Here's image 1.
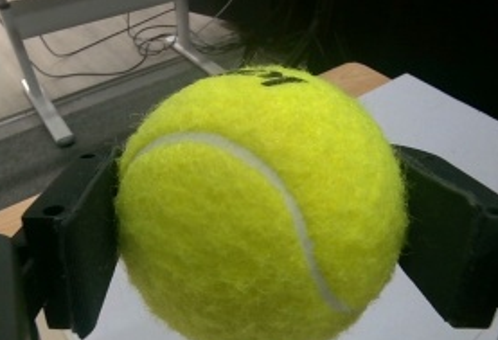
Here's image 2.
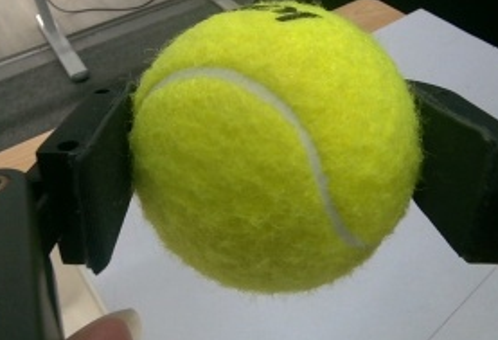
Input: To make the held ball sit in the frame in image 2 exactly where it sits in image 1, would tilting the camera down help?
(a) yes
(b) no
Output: (b)
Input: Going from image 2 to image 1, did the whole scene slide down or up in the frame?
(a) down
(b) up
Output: (a)
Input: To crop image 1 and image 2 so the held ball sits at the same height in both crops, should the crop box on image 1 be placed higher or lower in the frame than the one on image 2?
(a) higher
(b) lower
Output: (b)
